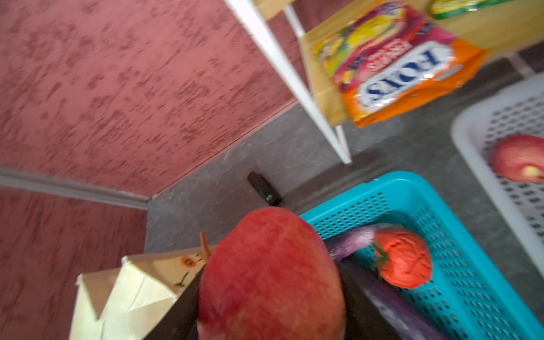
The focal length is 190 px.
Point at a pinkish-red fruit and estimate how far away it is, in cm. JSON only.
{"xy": [271, 286], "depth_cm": 6.4}
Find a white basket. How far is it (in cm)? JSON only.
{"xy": [471, 135], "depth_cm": 24.7}
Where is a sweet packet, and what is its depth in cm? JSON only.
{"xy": [393, 61], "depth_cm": 22.0}
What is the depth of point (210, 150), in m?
0.648
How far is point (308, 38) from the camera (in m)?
0.348
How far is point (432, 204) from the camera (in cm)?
23.0
